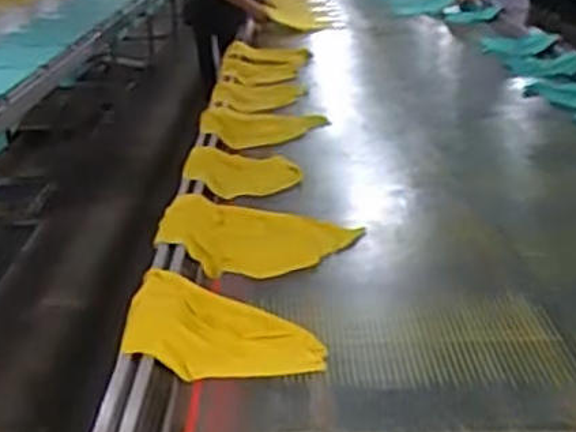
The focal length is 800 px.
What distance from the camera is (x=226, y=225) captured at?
5.488 feet

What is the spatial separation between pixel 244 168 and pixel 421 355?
0.971 metres

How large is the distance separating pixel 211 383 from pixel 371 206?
33.75 inches

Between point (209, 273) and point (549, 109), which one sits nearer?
point (209, 273)

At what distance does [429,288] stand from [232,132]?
113.2 cm

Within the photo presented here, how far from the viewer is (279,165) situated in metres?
2.078

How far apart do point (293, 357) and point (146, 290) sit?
1.004 ft

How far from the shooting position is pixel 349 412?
1109 millimetres

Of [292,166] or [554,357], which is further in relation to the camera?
[292,166]

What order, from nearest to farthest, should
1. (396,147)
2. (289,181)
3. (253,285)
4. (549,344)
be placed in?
1. (549,344)
2. (253,285)
3. (289,181)
4. (396,147)

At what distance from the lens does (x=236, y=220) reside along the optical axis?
169.7cm

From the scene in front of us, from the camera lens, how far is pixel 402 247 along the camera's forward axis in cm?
160.5

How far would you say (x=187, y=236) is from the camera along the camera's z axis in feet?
5.302

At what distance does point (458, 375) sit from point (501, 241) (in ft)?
1.383

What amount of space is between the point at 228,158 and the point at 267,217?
1.404ft

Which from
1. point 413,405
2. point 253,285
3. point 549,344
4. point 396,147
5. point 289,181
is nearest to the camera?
point 413,405

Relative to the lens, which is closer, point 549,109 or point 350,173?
point 350,173

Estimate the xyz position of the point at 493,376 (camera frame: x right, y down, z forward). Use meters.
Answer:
(0.297, 0.233, 1.163)

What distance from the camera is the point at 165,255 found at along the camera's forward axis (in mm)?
1615

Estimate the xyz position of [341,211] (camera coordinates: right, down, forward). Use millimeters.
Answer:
(126, -9, 1912)

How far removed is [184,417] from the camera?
1.124 meters

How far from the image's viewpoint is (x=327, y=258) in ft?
5.203

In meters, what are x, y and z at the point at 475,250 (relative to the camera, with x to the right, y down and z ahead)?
(0.355, 0.065, 1.524)
